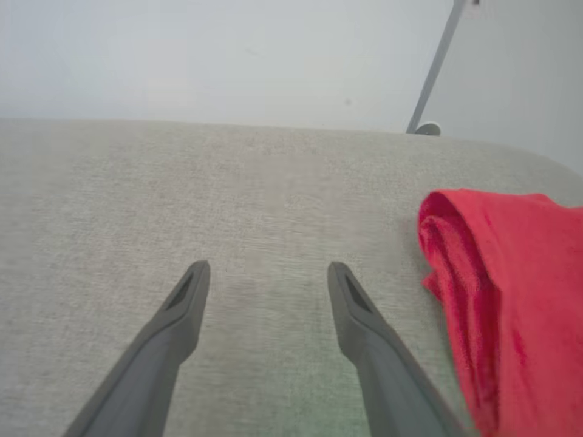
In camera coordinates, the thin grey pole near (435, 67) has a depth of 45.4 cm.
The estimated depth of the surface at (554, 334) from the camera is 13.5 cm.
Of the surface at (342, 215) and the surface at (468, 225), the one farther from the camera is the surface at (342, 215).
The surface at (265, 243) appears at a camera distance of 18.9 cm.
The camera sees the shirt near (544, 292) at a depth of 14.4 cm.
